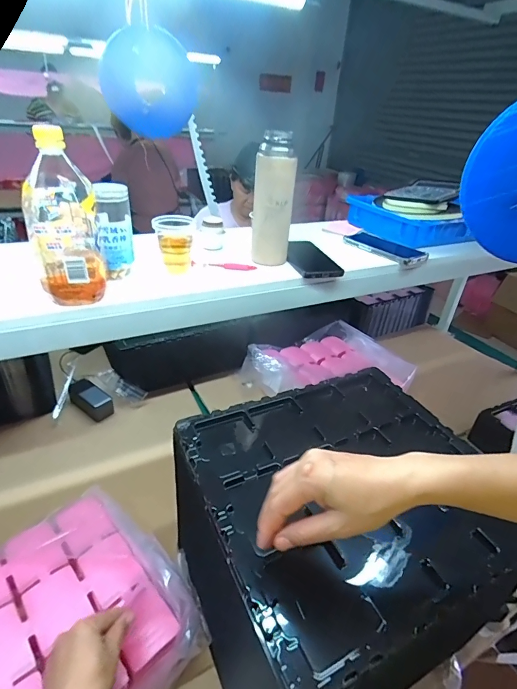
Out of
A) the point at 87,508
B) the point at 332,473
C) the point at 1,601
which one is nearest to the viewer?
the point at 332,473

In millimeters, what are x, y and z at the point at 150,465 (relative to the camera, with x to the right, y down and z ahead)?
(-243, 273, 863)

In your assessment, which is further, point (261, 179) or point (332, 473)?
point (261, 179)

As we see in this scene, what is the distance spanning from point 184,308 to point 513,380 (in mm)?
1172

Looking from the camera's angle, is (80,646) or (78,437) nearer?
(80,646)

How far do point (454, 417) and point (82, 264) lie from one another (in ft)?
3.536

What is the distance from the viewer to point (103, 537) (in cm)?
65.0

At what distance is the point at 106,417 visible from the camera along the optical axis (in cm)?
100.1

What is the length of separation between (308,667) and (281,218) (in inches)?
23.31

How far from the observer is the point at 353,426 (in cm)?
57.5

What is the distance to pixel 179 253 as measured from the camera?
2.056 feet

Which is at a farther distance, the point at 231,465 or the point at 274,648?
the point at 231,465

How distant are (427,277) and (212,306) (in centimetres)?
47.2

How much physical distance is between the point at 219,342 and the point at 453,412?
741 mm

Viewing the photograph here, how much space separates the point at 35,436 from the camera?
979 mm

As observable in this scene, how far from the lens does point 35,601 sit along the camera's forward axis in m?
0.575

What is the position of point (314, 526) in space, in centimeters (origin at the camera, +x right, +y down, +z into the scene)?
(4.8, 15.8, 33.4)

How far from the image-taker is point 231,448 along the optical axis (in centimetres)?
52.0

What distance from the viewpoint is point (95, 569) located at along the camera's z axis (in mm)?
612

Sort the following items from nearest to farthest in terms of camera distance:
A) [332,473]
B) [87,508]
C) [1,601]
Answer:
1. [332,473]
2. [1,601]
3. [87,508]

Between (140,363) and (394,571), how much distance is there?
0.927 m

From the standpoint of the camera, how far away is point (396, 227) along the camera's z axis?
0.855m

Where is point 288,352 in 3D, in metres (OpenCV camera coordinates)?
(0.092, 0.025, 1.187)
